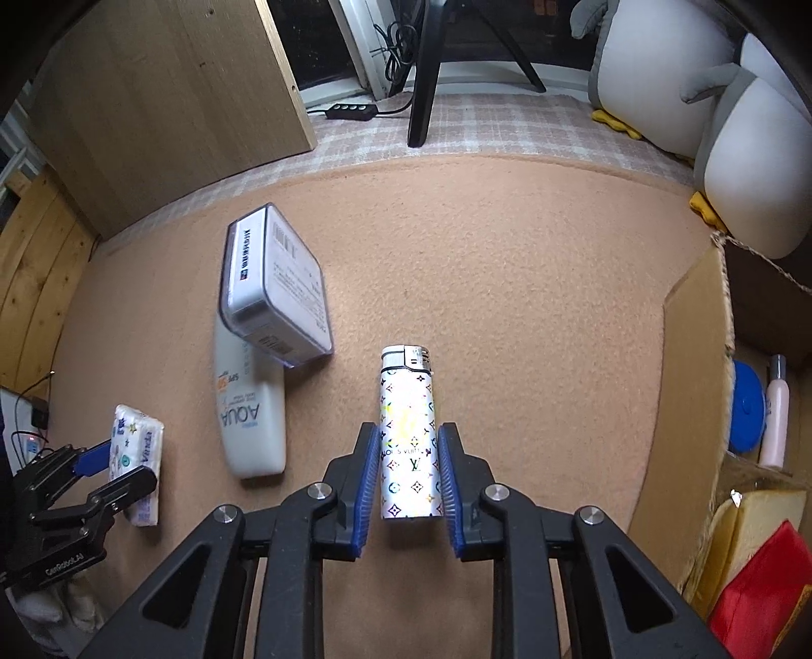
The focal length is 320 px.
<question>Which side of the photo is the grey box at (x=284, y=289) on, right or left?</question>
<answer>Left</answer>
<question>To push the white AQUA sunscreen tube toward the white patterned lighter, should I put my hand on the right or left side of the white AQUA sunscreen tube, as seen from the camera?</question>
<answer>Left</answer>
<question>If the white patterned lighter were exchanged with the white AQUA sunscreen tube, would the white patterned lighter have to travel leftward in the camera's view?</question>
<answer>Yes</answer>
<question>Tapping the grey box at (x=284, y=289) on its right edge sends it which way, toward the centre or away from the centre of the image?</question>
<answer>Away from the centre</answer>
